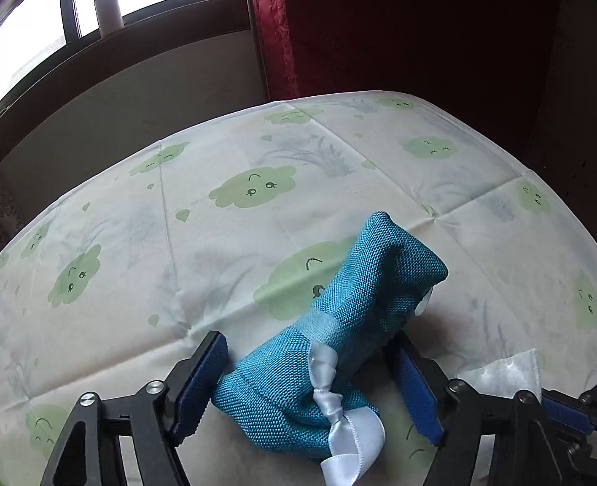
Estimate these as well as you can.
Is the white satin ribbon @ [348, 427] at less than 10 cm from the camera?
yes
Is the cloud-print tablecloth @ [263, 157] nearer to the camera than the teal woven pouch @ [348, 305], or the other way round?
teal woven pouch
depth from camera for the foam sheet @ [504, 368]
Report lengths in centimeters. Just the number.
9.4
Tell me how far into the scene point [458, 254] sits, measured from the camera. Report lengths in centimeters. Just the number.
14.4
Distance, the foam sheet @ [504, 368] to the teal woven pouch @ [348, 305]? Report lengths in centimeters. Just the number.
10.3
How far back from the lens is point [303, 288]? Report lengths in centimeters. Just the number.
13.5
